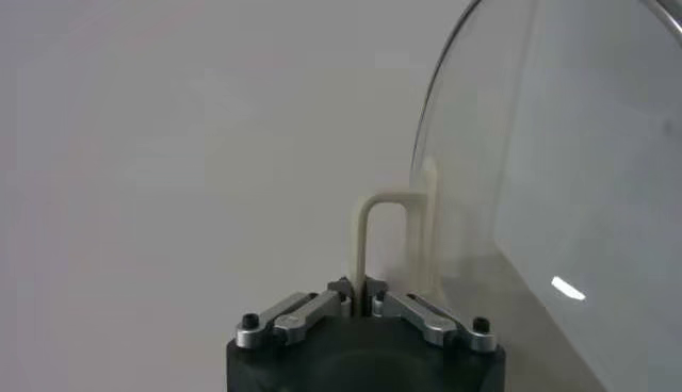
Along the camera's viewing axis, the point at (11, 223) is 453 mm out.
